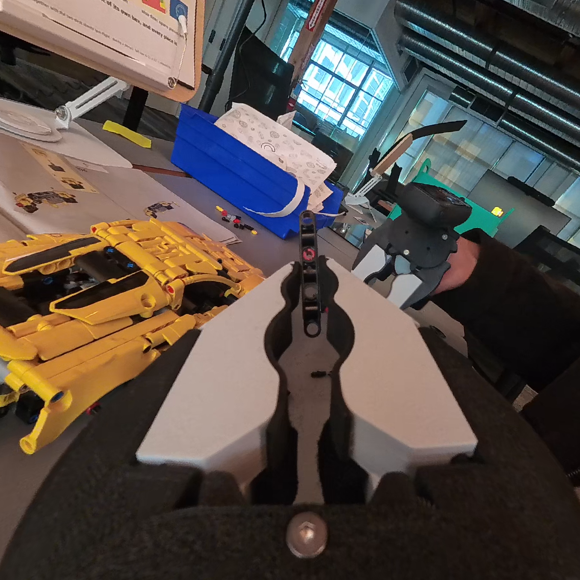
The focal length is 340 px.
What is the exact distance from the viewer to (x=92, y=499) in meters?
0.06

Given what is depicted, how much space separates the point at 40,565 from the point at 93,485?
0.038 feet

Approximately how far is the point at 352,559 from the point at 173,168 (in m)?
0.68

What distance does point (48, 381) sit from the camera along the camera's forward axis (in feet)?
0.49

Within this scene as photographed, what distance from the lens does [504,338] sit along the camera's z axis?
0.42 m

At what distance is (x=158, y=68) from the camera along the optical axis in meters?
0.45

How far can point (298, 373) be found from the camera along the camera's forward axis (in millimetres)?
312

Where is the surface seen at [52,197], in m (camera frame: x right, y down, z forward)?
(-0.213, -0.083, 0.335)

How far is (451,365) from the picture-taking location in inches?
3.17

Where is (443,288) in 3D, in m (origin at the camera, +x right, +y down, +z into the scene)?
(0.190, 0.000, 0.405)

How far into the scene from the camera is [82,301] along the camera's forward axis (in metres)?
0.18

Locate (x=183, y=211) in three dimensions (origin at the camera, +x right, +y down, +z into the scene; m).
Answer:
(-0.144, -0.108, 0.496)

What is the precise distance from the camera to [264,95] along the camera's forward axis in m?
1.52

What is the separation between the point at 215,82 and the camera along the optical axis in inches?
30.93
